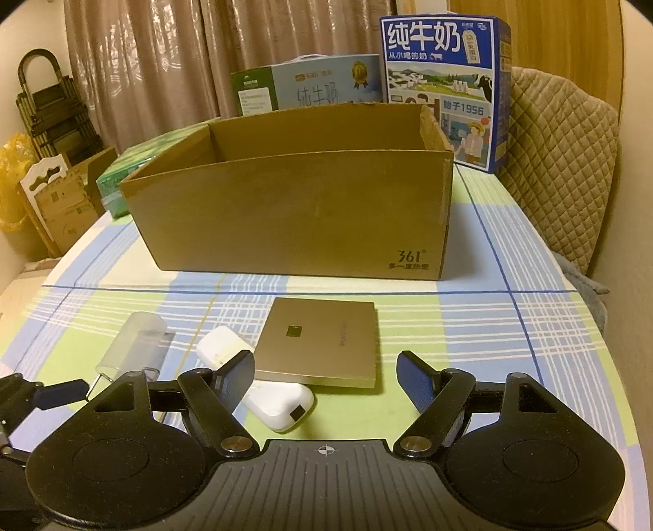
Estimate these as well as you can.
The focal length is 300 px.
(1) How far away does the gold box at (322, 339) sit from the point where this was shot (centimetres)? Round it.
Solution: 23 cm.
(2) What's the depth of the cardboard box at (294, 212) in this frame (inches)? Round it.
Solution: I'd say 10 in.
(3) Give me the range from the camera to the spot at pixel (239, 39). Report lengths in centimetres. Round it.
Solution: That's 102 cm.
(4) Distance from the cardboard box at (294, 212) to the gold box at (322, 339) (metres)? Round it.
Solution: Around 0.11 m.
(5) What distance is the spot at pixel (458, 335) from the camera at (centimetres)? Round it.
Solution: Approximately 23 cm.
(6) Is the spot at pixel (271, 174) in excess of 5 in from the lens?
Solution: Yes
